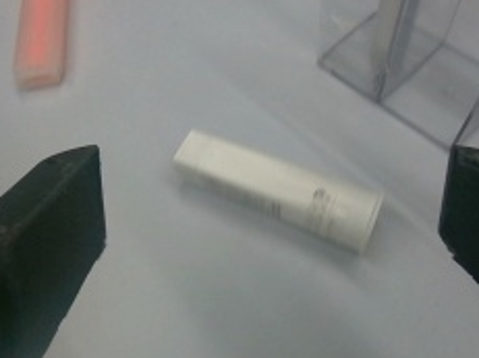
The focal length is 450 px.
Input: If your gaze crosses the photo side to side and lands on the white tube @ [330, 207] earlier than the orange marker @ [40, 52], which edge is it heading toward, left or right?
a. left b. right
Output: a. left
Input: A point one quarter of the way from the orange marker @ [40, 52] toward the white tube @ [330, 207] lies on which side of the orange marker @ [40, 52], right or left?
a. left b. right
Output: b. right
